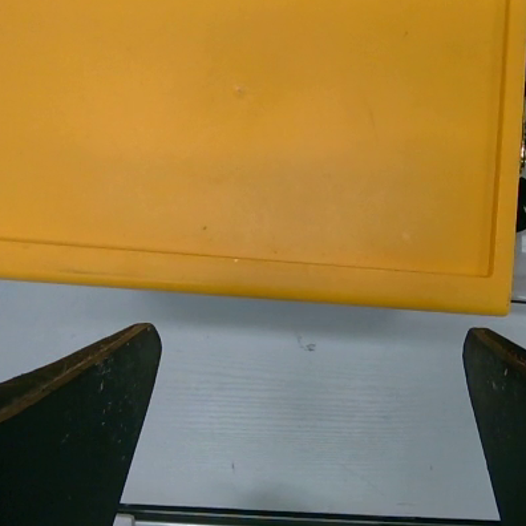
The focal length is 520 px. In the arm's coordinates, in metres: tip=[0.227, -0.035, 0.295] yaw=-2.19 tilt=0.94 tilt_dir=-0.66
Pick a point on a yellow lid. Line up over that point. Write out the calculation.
Yellow lid: at (239, 121)
Spot straight below the gripper: (306, 313)
Error right in the picture ≈ -0.028 m
Error up in the picture ≈ 0.081 m
Picture right, in the arm's axes = (cos(yaw), sin(yaw)) = (cos(-2.19), sin(-2.19)) = (-0.580, -0.814)
Picture up, in the arm's axes = (-sin(yaw), cos(yaw)) = (0.814, -0.580)
Move = error right · picture right + error up · picture up = -0.028 · (-0.580, -0.814) + 0.081 · (0.814, -0.580) = (0.082, -0.024) m
New position = tip + move = (0.227, -0.035) + (0.082, -0.024) = (0.309, -0.059) m
Length of the move = √(0.082² + (-0.024)²) = 0.085 m
Lined up to begin with (within 0.02 m)? 0.085 ≥ 0.02, so no
